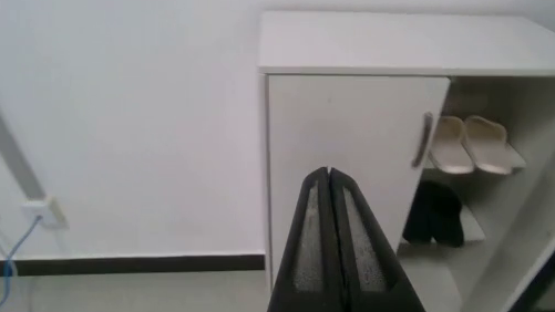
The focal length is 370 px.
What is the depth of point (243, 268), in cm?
107.5
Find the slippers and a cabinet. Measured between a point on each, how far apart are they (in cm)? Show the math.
Slippers: pixel (475, 144), depth: about 66.8 cm
Cabinet: pixel (345, 114), depth: about 48.0 cm
Offset across the image: about 26.4 cm
Depth offset = 66.8 - 48.0 = 18.8 cm
Total distance = sqrt(offset across the image^2 + depth offset^2) = sqrt(26.4^2 + 18.8^2) = 32.4 cm
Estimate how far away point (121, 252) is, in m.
1.010
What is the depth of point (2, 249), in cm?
97.5
